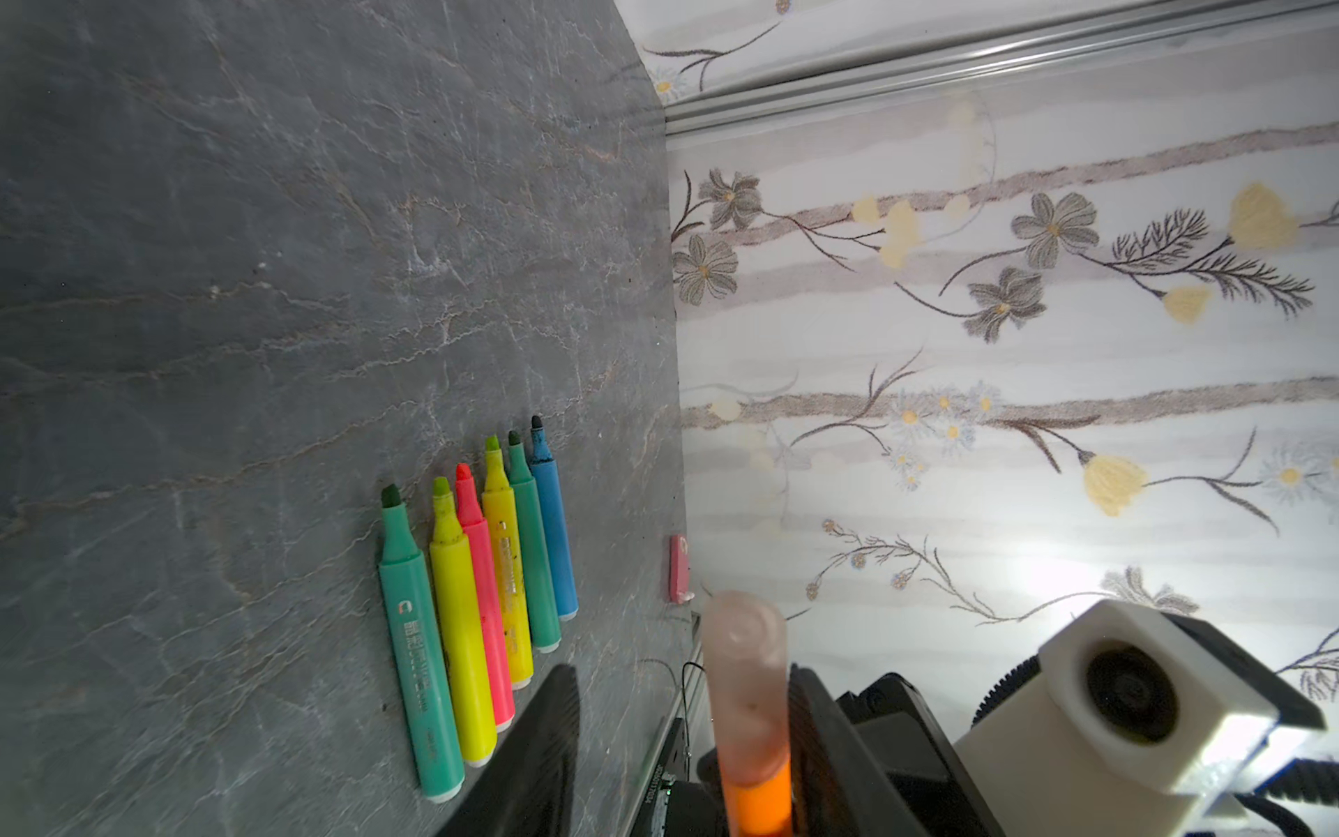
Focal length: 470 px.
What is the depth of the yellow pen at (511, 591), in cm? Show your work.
Real span ≈ 12.1 cm
Edge pixels: (489, 437), (525, 685)
Span in pixels = sqrt((525 - 489)^2 + (685 - 437)^2) = 251 px
Distance from the camera = focal length * real span / span in pixels = 470 * 12.1 / 251 = 22.7 cm
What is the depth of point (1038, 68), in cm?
61.3
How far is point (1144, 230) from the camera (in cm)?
59.8
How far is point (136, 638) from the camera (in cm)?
11.2
